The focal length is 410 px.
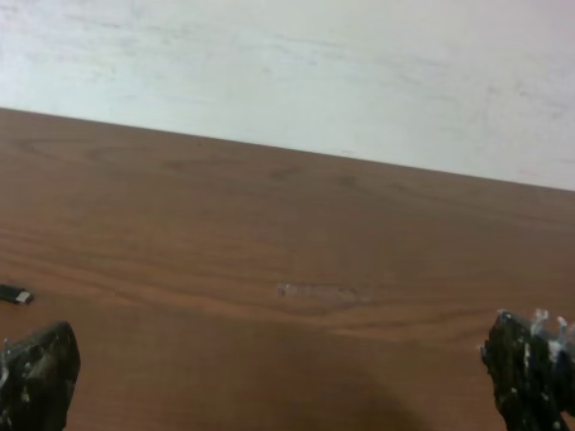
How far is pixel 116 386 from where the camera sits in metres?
0.256

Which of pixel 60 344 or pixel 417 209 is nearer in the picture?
pixel 60 344

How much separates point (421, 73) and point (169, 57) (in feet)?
1.098

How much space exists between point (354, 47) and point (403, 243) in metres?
0.265

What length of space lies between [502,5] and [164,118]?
46.1 cm

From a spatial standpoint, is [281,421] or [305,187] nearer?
[281,421]

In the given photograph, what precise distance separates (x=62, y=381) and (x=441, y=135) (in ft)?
1.949

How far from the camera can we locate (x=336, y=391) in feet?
0.919

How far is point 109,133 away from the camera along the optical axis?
0.558 metres

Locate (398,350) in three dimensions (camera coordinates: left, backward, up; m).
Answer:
(-0.085, -0.319, -0.104)

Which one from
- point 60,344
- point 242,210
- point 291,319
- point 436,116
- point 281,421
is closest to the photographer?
point 60,344

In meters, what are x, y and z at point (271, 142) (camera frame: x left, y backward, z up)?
(0.024, -0.597, 0.107)

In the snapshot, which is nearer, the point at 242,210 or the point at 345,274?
the point at 345,274

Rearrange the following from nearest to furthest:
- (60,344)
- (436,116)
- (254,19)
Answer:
(60,344) → (254,19) → (436,116)

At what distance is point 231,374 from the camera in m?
0.277

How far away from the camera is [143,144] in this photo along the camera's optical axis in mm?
544

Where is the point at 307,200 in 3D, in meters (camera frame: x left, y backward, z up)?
(-0.024, -0.492, 0.018)

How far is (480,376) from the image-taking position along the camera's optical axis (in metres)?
0.311

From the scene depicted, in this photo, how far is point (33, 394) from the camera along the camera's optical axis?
76 millimetres

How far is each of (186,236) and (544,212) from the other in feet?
1.551

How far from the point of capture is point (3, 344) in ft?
0.874

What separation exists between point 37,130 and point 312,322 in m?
0.456

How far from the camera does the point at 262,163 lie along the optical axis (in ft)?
1.808
